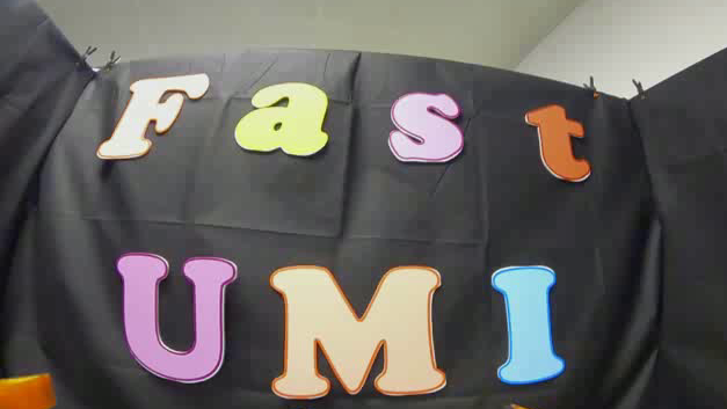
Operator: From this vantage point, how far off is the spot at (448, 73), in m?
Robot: Around 1.10 m.
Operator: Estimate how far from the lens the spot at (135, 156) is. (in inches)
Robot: Looks like 30 in.
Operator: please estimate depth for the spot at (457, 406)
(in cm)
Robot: I'd estimate 65 cm.
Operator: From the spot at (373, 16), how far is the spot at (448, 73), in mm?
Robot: It comes to 1713 mm.
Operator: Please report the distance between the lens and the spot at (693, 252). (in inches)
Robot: 29 in or so.
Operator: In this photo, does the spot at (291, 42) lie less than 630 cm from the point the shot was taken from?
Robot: yep
